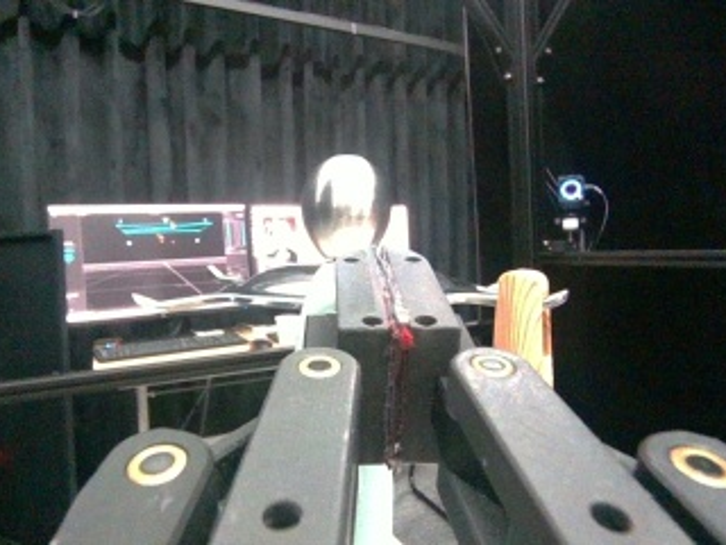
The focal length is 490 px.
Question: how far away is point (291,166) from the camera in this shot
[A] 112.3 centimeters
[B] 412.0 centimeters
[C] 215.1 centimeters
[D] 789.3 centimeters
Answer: C

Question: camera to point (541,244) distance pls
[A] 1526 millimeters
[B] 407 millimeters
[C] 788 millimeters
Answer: A

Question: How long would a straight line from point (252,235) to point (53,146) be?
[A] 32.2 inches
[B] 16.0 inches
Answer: A

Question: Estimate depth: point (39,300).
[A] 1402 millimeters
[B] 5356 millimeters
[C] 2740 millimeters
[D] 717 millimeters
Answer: A

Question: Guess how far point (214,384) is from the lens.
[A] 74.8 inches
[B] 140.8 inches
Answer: A

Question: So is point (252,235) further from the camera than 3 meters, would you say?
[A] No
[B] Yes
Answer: A

